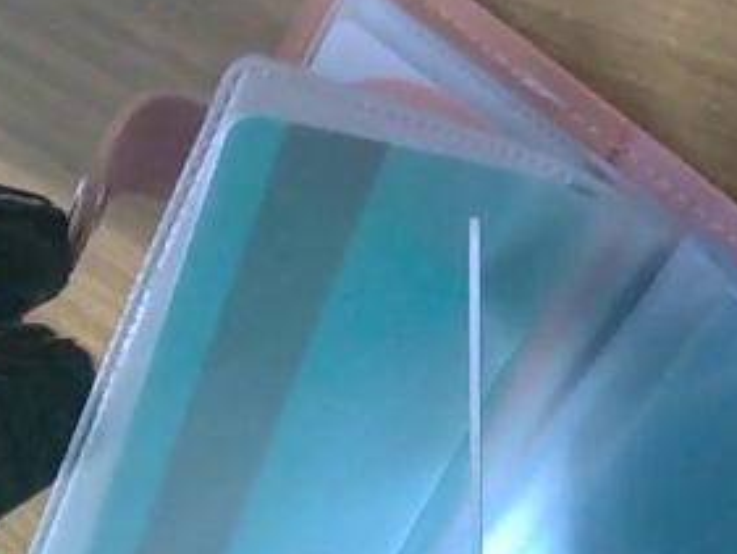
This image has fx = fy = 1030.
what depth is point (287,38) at 17.8 centimetres
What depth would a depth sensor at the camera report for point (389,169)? 11.5 centimetres
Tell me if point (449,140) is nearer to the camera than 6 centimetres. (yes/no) no
